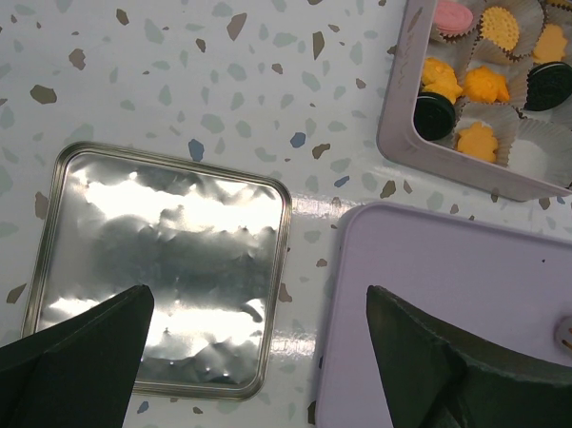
which closer to fingertip, the lavender tray near x=502, y=284 or the black cookie near x=552, y=81
a) the black cookie b) the lavender tray

b)

What forward distance along the gripper's axis separates the fingertips from the yellow-orange cookie near x=499, y=24?
a) 7 inches b) 12 inches

b)

how much do we shift the wrist sideways to center the fingers on the yellow-orange cookie near x=499, y=24
a) 9 inches right b) 9 inches left

a)

